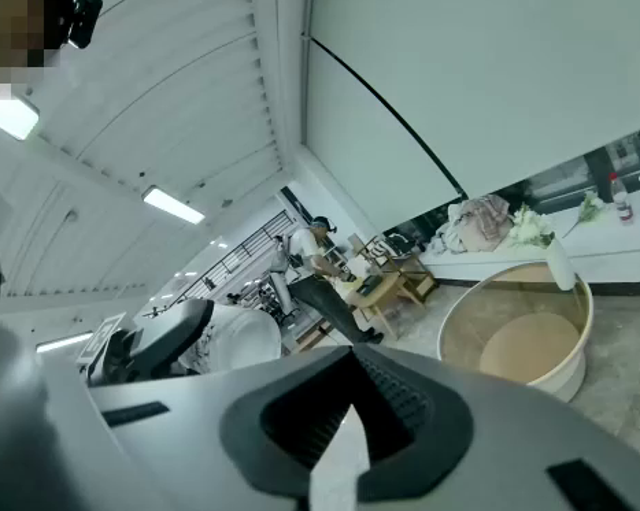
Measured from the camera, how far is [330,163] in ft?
9.03

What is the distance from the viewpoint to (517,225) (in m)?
0.45

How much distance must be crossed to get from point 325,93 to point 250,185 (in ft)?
8.10

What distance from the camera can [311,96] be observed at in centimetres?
191.4

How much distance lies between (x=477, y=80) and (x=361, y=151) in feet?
4.51

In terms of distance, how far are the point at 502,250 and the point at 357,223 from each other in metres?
2.15

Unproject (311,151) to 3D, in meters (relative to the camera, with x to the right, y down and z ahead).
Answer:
(-0.161, -1.603, 2.994)

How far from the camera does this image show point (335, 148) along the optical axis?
2.35 m

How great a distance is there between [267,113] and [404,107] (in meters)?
1.94

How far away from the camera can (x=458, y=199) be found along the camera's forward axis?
130.2cm

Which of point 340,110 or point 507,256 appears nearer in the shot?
point 507,256

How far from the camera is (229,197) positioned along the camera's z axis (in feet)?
11.87

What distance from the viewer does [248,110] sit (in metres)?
2.12

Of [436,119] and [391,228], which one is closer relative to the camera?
[436,119]

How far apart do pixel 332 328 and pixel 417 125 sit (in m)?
3.08

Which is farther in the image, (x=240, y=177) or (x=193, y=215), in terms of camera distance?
(x=240, y=177)

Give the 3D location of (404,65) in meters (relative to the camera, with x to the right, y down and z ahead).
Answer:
(0.462, -1.137, 0.875)

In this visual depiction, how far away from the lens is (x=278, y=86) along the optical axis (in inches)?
71.11

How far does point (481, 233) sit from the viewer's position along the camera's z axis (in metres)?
1.04

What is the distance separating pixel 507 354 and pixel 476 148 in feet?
3.68

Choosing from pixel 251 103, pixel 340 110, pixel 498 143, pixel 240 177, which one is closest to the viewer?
pixel 498 143

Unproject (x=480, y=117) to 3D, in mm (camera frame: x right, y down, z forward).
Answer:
(814, -728, 743)

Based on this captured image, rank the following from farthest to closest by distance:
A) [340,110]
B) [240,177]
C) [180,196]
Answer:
[240,177], [180,196], [340,110]
